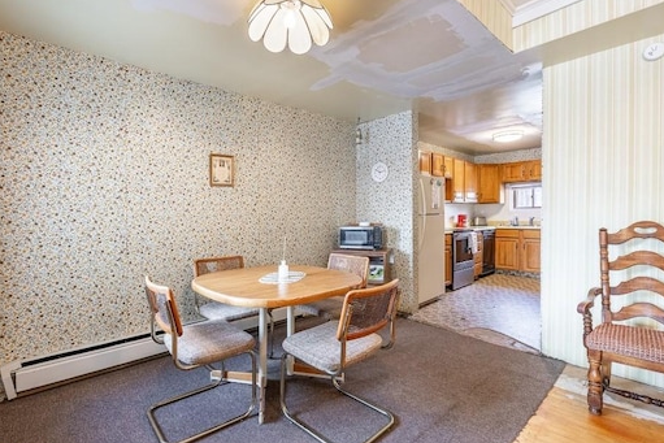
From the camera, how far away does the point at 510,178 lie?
675 cm

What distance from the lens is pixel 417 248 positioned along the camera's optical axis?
162 inches

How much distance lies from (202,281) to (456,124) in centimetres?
404

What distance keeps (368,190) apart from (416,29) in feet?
7.85

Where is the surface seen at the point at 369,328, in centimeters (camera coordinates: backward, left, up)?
(-178, -19, -57)

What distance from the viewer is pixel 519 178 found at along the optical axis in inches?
261

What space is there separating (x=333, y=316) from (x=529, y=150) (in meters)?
6.01

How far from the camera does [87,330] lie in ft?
7.58

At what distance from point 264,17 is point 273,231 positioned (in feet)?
7.26

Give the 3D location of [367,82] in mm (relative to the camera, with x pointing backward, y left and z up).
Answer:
(-3059, -311, 1313)

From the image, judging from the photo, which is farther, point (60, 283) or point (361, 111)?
point (361, 111)

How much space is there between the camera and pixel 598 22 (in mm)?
2188

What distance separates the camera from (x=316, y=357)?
5.70ft

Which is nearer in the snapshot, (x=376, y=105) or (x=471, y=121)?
(x=376, y=105)

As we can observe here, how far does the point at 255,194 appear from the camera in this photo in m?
3.37

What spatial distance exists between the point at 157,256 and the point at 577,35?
3519 mm

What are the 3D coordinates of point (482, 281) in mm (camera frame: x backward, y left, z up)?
(-5993, -2608, -1042)

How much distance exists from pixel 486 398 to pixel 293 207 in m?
2.48

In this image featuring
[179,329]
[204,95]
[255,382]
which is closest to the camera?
[179,329]

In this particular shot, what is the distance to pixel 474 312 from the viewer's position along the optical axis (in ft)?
13.5

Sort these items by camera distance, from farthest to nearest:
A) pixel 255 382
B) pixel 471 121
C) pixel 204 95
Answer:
pixel 471 121
pixel 204 95
pixel 255 382

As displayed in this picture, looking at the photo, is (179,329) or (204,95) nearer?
(179,329)

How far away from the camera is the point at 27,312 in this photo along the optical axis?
2054mm
